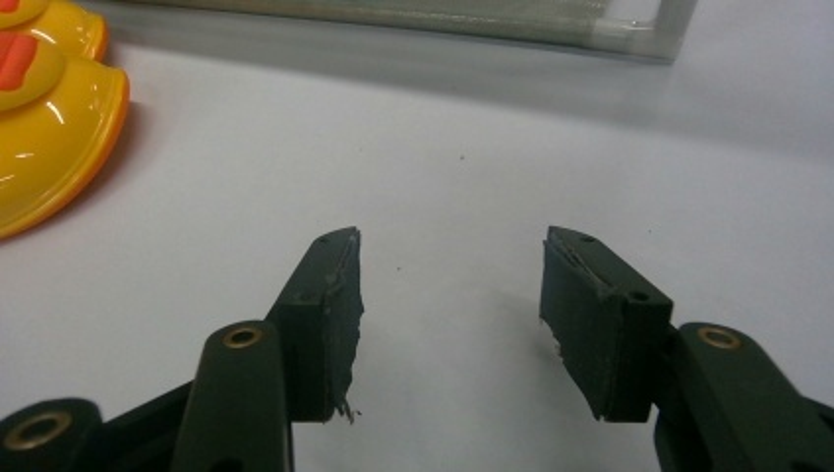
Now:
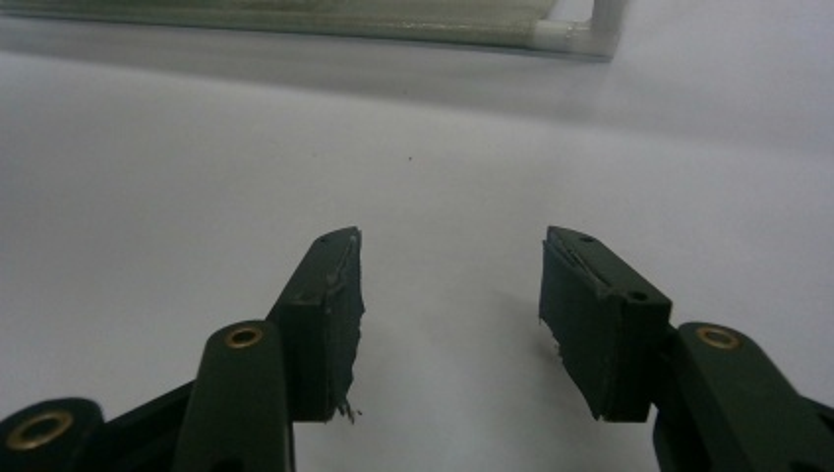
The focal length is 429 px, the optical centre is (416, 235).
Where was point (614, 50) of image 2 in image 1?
[677, 52]
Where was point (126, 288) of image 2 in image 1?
[169, 276]
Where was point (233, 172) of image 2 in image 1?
[276, 162]
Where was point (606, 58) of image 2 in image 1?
[668, 60]
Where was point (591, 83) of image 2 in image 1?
[651, 86]
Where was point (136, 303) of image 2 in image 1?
[180, 293]
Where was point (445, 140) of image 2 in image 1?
[498, 139]
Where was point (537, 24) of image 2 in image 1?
[596, 22]
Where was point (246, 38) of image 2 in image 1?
[287, 25]
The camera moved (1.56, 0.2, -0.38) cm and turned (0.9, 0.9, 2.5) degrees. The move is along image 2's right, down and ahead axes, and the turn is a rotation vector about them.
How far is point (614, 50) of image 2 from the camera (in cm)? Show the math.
In image 1: (677, 52)
Lens distortion: small
Corrected for the turn = (677, 52) rotated by (-0.9, -0.9, -2.5) degrees = (658, 51)
Shift in x = 658 − 614 = 44 px
Pixels from centre = 658 − 416 = 242 px
Depth = (focal length × move right − pixels from centre × move ahead) / shift = (429 × 1.56 − 242 × (-0.38)) / 44 = (669.24 − (-91.96)) / 44 = 761.2 / 44 = 17.3 cm
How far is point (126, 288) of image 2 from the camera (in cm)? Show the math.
In image 1: (169, 276)
Lens distortion: small
Corrected for the turn = (169, 276) rotated by (-0.9, -0.9, -2.5) degrees = (162, 294)
Shift in x = 162 − 126 = 36 px
Pixels from centre = 162 − 416 = -254 px
Depth = (focal length × move right − pixels from centre × move ahead) / shift = (429 × 1.56 − (-254) × (-0.38)) / 36 = (669.24 − 96.52) / 36 = 572.72 / 36 = 15.9 cm
